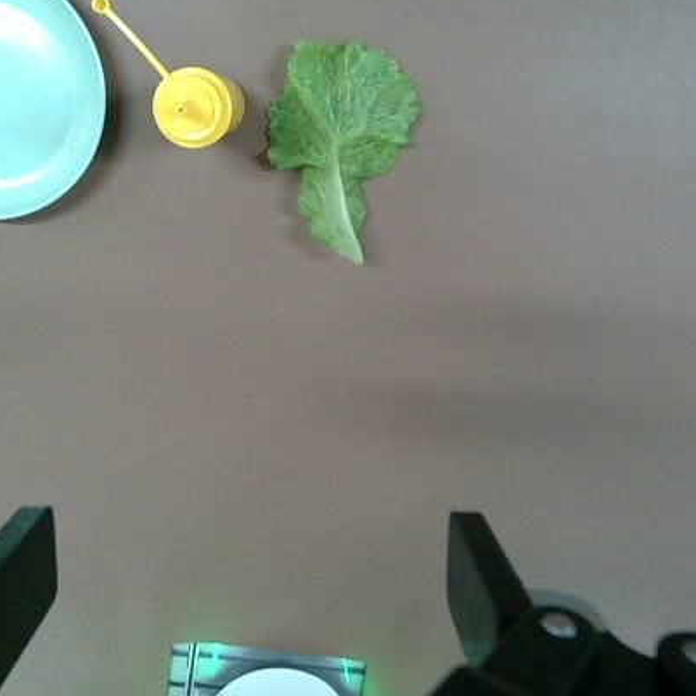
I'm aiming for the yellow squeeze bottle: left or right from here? left
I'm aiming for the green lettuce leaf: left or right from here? right
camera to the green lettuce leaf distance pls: about 52.1 cm
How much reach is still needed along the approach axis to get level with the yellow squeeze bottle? about 24.4 cm
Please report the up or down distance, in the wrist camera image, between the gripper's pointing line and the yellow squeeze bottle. up: 13.6 cm
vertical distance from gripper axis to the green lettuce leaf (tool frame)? up: 14.0 cm
